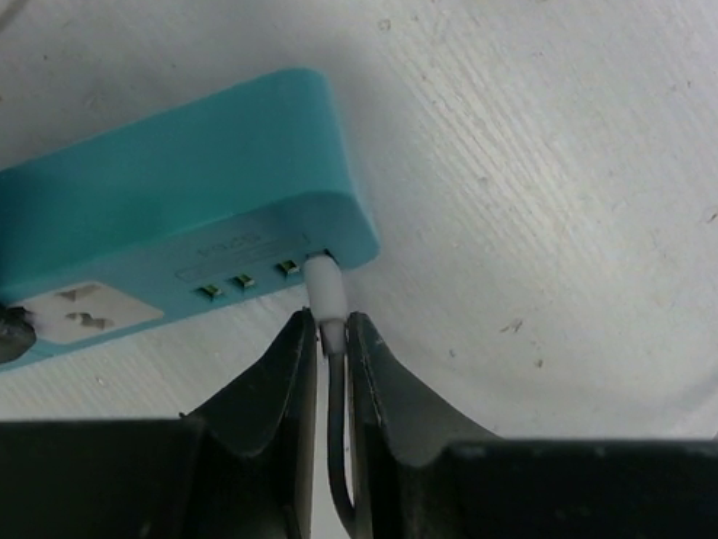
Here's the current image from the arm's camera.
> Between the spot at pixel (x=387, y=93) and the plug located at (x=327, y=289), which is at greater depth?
spot at pixel (x=387, y=93)
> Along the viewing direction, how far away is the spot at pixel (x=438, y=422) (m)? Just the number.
0.081
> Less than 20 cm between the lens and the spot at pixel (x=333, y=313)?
yep
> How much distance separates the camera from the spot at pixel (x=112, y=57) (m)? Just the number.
0.160
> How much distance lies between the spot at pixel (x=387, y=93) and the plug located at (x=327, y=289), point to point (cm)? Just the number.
6.3
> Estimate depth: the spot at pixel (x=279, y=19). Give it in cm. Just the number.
15.6
